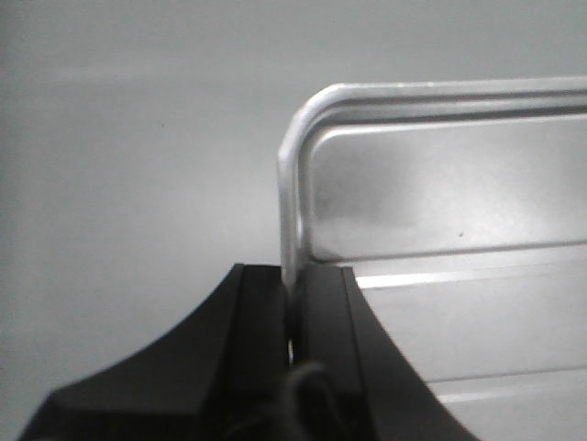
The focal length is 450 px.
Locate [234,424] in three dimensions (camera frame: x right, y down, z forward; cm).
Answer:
(-0.8, 3.5, 7.1)

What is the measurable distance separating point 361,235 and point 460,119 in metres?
0.049

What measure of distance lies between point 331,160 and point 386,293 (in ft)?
0.168

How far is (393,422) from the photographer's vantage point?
6.0cm

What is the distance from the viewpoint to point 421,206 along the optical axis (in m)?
0.149

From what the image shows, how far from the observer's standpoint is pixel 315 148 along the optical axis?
139 mm

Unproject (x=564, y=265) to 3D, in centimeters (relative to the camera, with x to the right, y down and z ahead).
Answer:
(9.9, 2.3, 16.0)

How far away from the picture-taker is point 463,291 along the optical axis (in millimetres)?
161

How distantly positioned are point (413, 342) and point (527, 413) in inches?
2.24

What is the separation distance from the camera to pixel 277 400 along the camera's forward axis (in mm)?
74

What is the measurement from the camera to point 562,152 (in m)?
0.152

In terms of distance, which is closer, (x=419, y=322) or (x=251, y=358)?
(x=251, y=358)

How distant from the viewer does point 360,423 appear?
0.065 meters

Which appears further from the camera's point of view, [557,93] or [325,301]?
[557,93]

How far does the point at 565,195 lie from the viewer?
0.154 m

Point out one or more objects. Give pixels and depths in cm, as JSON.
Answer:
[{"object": "silver tray", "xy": [440, 211], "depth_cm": 15.1}]

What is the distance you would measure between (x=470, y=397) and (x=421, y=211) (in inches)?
3.06
